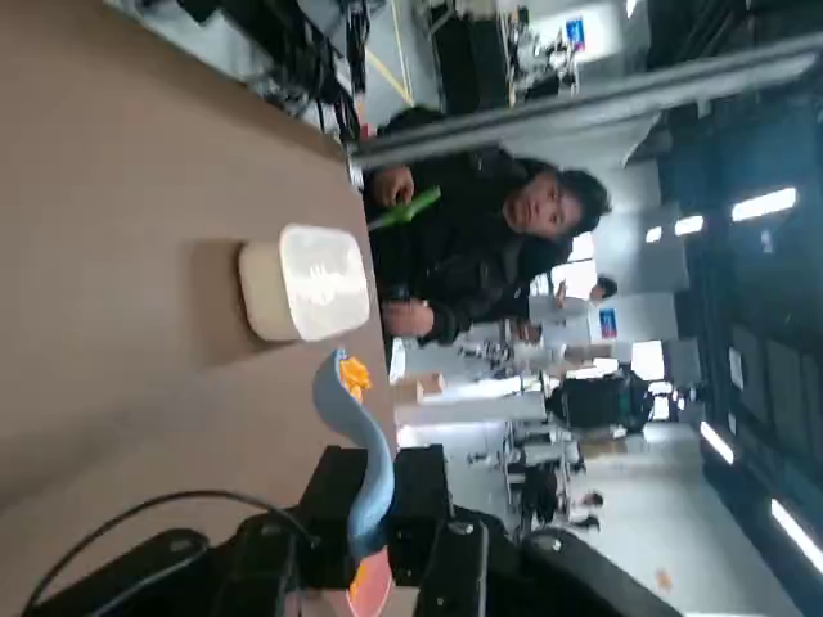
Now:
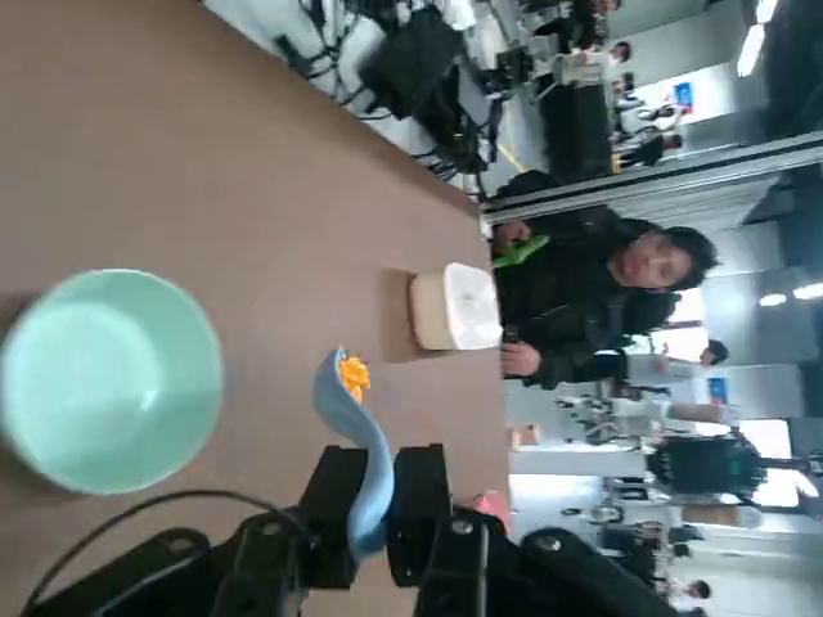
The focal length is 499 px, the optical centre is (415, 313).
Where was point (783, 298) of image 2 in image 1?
[662, 233]
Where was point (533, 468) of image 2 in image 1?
[438, 419]
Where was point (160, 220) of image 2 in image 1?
out of view
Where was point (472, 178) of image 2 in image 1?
[333, 112]
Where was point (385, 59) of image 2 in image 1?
out of view
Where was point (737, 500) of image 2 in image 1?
[627, 432]
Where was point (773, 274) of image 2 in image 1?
[653, 211]
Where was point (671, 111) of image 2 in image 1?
[564, 48]
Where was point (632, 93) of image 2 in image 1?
[526, 28]
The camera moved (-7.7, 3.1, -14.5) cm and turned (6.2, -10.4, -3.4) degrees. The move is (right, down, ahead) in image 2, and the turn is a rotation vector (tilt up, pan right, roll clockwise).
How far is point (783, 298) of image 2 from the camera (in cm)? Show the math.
Same point in image 1: (662, 233)
Lens distortion: small
With the camera's turn undone = (662, 233) rotated by (-6.2, 10.4, 3.4) degrees = (787, 301)
Shift in x = 787 − 783 = 4 px, too small to triangulate
Estimated depth ≈ 610.9 cm
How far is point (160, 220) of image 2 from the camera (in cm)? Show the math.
Same point in image 1: out of view, so can't triangulate
Estimated depth ≈ 34.7 cm
